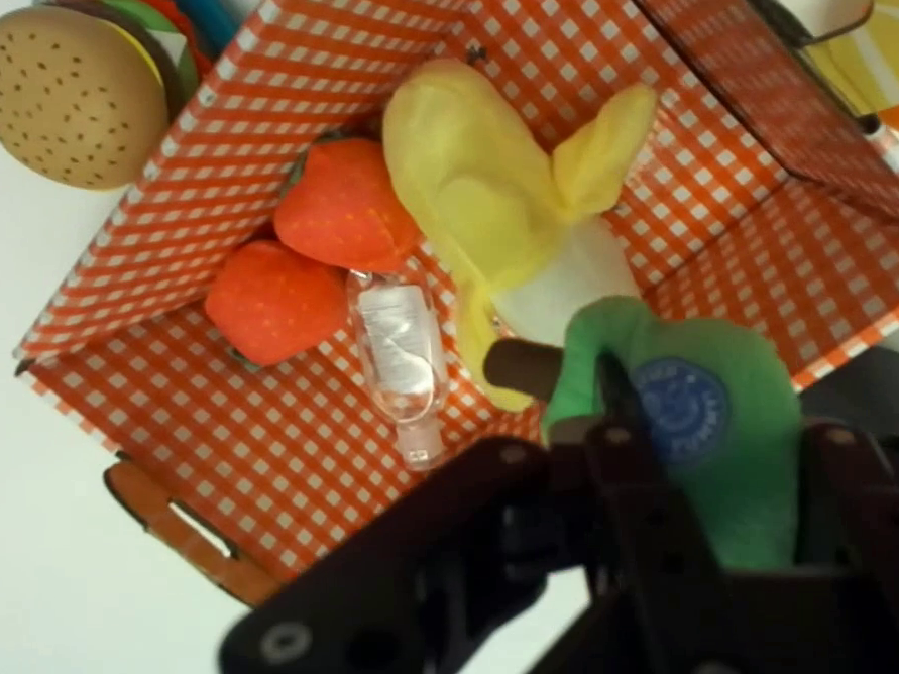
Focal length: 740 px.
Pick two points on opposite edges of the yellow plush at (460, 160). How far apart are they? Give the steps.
Physical size ≈ 7.7 cm
Endpoints: (386, 105), (565, 237)
Size in the image = √((565 - 386)² + (237 - 105)²) = 222 px
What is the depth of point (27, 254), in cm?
36.2
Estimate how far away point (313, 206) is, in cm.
27.1
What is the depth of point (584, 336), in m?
0.173
